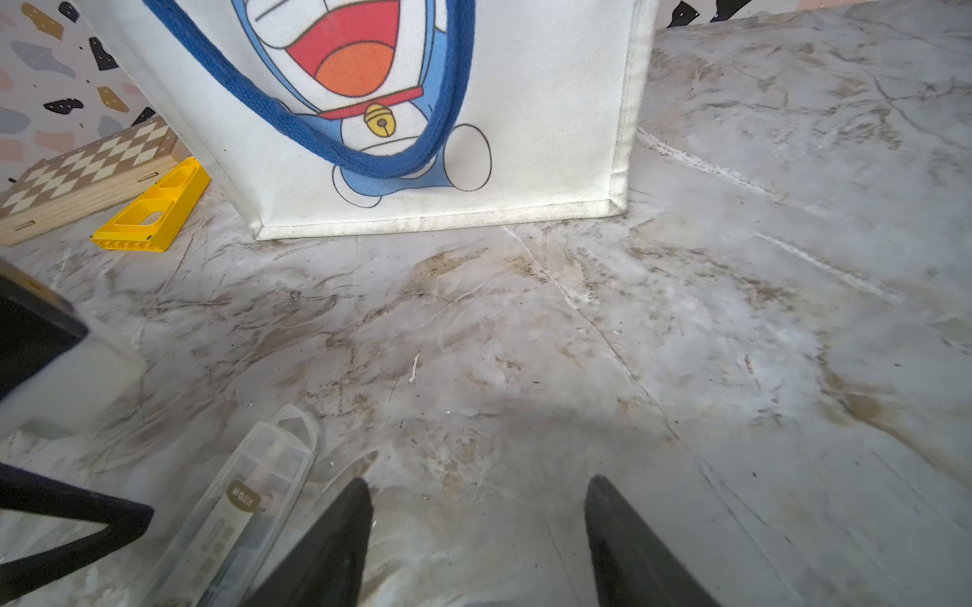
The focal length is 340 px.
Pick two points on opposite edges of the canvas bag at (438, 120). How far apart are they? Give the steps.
Physical size: about 31.0 cm
Opposite edges: (166, 120), (636, 120)
Apparent size = 636 - 166 = 470 px
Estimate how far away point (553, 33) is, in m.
0.169
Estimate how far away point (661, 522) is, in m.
0.143
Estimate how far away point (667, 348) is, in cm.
18.1
